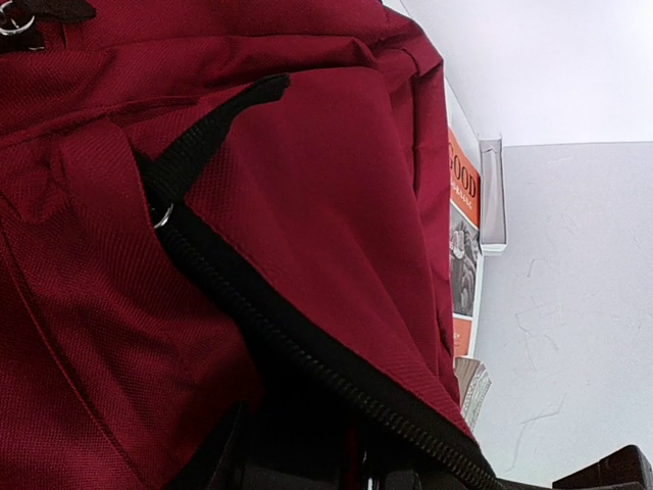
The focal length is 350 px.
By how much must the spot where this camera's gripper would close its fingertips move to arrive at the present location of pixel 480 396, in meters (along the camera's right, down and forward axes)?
(0.270, 0.212, 0.402)

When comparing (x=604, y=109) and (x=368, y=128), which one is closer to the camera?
(x=368, y=128)

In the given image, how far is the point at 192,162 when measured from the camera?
3.27 inches

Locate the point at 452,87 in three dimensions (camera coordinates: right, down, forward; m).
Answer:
(0.264, -0.296, 0.603)

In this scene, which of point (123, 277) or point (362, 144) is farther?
point (362, 144)

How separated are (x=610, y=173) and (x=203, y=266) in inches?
34.97

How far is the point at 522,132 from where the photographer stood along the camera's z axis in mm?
690

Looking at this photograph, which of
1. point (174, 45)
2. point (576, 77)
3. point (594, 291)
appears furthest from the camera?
point (594, 291)

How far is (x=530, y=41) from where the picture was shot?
0.43 meters

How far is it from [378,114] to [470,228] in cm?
35.0

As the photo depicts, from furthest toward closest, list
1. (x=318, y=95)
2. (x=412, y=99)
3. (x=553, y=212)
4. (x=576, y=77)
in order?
(x=553, y=212)
(x=576, y=77)
(x=412, y=99)
(x=318, y=95)

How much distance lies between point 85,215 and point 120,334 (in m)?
0.04

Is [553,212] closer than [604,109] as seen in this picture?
No

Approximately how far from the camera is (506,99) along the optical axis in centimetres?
59.4

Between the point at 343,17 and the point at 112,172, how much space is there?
0.453 feet

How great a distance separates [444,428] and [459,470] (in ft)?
0.04

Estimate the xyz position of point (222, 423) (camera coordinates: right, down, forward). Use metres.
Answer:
(-0.024, 0.047, 0.078)

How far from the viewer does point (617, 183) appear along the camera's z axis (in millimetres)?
581

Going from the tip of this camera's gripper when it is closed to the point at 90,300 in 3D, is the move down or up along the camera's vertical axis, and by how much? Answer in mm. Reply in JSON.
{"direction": "up", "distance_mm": 35}

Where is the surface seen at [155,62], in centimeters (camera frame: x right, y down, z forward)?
(-5.6, -6.0, 10.0)

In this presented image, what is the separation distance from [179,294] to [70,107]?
0.07m

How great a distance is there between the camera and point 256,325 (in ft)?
0.24

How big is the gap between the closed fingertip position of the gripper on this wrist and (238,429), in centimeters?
2.6

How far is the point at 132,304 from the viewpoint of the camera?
0.275ft

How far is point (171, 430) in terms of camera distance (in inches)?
3.65

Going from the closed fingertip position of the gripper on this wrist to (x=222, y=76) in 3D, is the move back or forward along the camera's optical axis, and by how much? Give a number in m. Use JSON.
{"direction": "forward", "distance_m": 0.029}

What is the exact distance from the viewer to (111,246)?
77 mm
